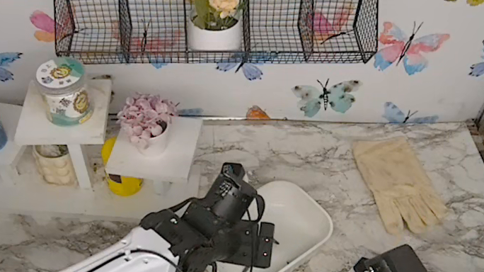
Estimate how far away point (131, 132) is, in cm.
89.1
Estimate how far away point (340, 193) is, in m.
1.11
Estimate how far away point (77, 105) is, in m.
0.88
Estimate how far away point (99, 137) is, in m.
0.90
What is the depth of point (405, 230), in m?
1.04
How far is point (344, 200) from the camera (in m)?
1.10
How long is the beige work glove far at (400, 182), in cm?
22.9
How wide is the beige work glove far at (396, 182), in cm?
14.0
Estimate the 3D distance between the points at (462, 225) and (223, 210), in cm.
63.0
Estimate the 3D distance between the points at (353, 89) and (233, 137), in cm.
28.9
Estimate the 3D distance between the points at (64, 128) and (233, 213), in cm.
37.8
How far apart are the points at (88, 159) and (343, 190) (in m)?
0.53
